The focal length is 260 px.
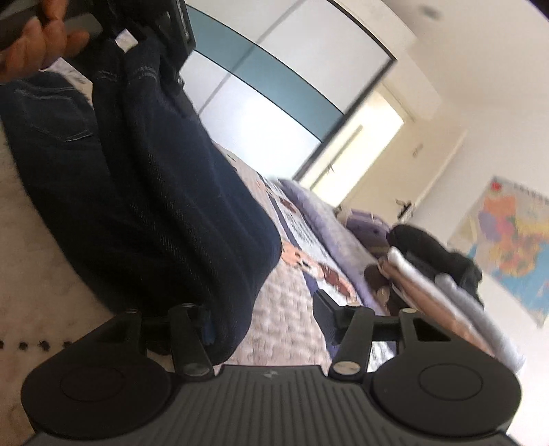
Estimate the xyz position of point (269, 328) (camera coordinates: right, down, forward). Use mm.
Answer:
(-1, 93, 236)

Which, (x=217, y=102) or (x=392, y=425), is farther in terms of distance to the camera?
(x=217, y=102)

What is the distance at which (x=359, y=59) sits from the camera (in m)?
1.61

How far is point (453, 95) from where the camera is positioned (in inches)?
76.93

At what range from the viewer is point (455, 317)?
0.34 meters

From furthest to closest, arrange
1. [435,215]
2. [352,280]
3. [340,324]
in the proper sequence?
[435,215] → [352,280] → [340,324]

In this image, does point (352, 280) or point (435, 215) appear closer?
point (352, 280)

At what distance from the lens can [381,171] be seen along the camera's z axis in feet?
8.32

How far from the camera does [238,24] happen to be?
1414 millimetres

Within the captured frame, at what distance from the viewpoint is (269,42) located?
4.920 ft

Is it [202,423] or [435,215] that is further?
[435,215]

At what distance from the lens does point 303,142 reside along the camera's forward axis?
6.021 ft

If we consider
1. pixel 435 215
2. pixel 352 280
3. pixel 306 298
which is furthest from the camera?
pixel 435 215

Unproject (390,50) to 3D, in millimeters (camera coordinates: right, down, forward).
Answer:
(1009, -1528, 1568)

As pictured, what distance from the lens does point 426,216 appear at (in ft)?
6.13

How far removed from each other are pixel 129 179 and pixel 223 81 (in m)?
1.83

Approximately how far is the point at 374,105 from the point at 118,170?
117.99 inches

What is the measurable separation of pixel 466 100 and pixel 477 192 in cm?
121.6

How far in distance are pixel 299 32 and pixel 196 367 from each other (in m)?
2.12

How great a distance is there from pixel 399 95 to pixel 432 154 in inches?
30.85

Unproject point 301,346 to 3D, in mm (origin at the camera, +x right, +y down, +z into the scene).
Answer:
(31, 117, 243)

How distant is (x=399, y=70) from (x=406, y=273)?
8.408 ft

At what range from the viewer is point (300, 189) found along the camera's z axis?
1265 mm
